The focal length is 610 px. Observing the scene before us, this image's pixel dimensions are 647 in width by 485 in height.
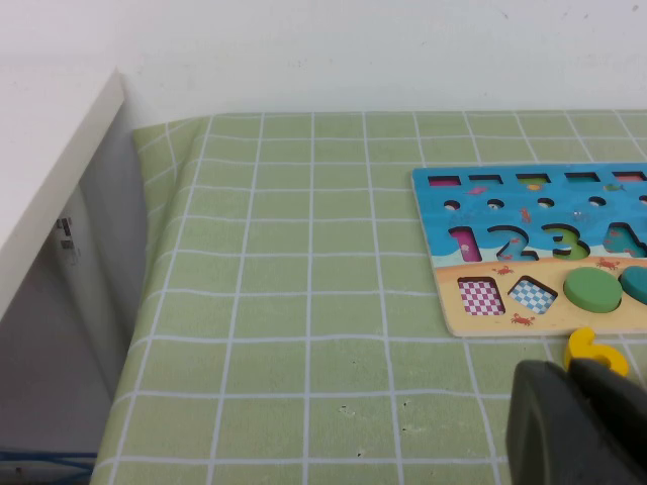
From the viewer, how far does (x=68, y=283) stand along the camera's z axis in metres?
0.647

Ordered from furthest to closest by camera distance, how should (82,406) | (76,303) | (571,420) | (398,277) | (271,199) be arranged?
(82,406) → (76,303) → (271,199) → (398,277) → (571,420)

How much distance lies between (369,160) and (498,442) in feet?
0.954

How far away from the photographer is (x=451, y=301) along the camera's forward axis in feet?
1.337

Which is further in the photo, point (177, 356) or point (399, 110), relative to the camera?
point (399, 110)

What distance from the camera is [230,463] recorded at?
1.044ft

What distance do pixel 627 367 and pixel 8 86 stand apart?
1.812ft

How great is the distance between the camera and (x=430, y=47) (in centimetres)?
59.1

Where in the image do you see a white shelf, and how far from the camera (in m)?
(51,172), 0.462 m

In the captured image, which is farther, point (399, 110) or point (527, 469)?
point (399, 110)

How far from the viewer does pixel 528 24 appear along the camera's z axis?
1.900 feet

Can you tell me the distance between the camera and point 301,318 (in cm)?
39.8

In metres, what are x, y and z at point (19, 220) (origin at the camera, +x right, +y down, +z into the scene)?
(-0.205, -0.019, 0.415)

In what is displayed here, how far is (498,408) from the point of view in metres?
0.346

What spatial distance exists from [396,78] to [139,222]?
12.82 inches

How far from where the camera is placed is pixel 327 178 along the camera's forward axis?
20.75 inches

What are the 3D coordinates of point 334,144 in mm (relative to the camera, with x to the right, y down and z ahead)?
(8, -97, 571)

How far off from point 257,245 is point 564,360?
223 mm
